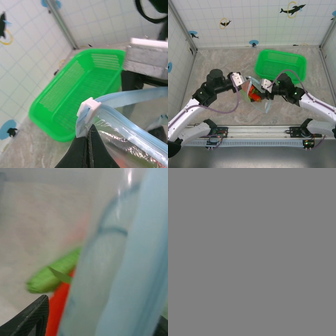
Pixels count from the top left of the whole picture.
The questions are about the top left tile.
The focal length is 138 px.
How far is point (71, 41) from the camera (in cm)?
91.2
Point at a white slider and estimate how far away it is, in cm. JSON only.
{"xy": [88, 106], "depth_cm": 8.2}
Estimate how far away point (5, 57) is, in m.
0.589
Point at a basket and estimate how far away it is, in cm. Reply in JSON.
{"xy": [75, 91], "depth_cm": 60.6}
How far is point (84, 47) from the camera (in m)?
0.902
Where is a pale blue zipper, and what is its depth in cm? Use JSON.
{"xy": [138, 96], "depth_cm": 13.1}
